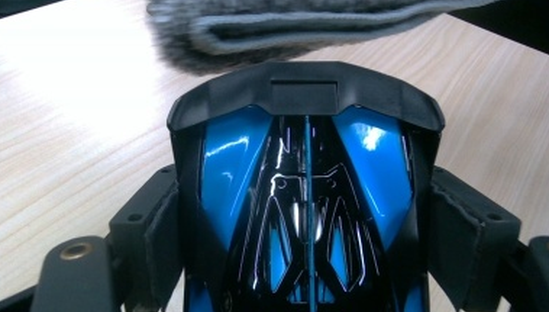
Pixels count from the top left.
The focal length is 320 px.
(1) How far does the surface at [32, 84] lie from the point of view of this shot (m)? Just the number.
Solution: 0.255
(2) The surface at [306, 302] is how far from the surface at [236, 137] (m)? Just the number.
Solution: 0.041
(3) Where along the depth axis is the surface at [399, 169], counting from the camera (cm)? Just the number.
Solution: 7.7
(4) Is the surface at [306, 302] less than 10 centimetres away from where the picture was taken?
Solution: yes
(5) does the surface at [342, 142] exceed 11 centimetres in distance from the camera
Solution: no
